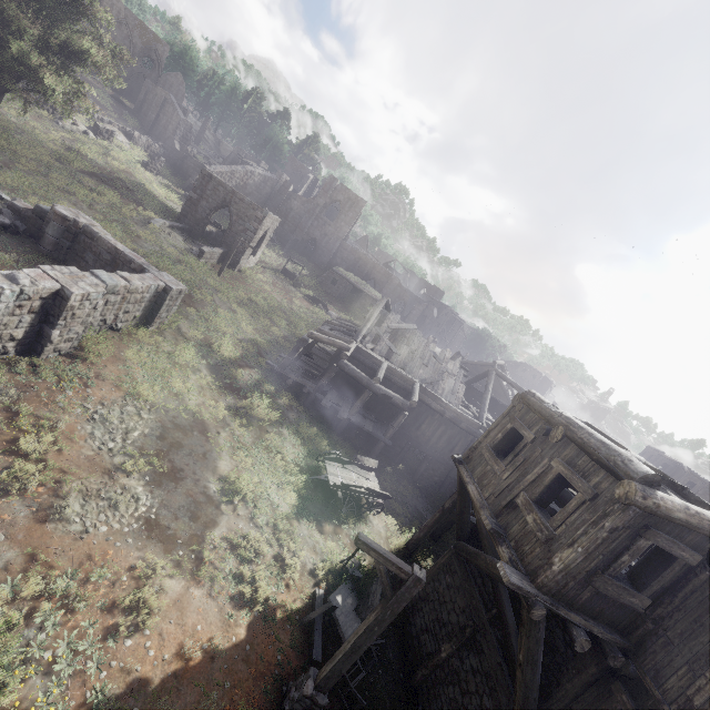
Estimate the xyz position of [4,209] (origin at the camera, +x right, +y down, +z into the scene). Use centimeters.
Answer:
(-1443, -601, 1463)

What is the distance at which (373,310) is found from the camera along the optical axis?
24078mm

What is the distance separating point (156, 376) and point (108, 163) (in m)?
24.0

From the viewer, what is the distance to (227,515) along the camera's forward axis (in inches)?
433

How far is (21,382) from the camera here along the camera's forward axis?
9.88 metres

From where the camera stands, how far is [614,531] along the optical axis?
20.8ft

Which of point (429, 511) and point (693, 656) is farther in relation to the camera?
point (429, 511)

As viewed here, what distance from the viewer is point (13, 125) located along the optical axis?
75.2 ft

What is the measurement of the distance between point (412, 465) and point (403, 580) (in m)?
16.5

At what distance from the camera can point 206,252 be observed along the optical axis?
25812 millimetres

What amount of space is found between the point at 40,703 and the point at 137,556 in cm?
279

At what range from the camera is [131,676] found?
675 cm

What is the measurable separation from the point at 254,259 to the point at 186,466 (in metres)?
27.1

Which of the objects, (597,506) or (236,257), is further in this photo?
(236,257)

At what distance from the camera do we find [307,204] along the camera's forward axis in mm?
48500

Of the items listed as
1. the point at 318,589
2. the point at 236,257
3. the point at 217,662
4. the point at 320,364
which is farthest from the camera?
the point at 236,257

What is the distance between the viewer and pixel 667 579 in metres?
6.66

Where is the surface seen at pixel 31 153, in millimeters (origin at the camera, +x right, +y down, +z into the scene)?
(-19258, -11991, 21141)

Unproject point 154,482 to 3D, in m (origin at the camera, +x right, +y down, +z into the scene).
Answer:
(-5.78, 3.66, 10.24)

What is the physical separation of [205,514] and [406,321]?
4480 centimetres

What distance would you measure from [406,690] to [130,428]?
11.3 m

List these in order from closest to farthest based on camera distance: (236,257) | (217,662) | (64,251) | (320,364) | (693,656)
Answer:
(693,656) → (217,662) → (64,251) → (320,364) → (236,257)
